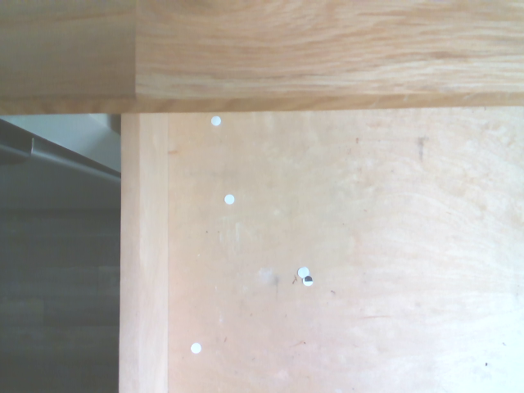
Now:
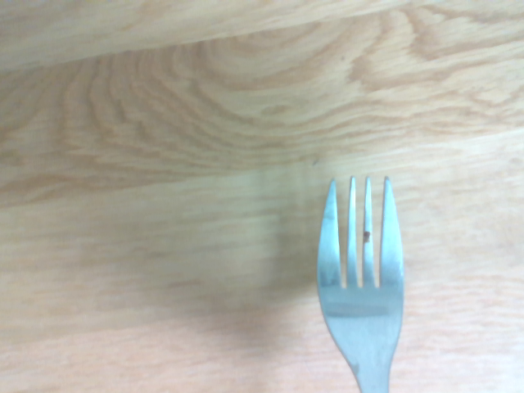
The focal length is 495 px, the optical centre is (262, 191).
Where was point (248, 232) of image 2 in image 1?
out of view
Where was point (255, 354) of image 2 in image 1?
out of view
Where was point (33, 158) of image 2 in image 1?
out of view
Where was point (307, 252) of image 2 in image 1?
out of view
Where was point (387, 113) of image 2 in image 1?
out of view
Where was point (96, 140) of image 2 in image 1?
out of view
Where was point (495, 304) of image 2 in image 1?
out of view
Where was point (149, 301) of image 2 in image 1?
out of view
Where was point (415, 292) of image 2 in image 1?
out of view
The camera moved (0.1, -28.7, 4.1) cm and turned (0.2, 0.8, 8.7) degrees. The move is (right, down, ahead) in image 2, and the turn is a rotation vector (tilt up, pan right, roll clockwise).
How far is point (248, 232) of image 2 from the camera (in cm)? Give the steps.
In image 1: out of view, so can't triangulate
Estimated depth: about 18.2 cm
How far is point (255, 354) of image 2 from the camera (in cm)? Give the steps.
In image 1: out of view, so can't triangulate
Estimated depth: about 18.0 cm
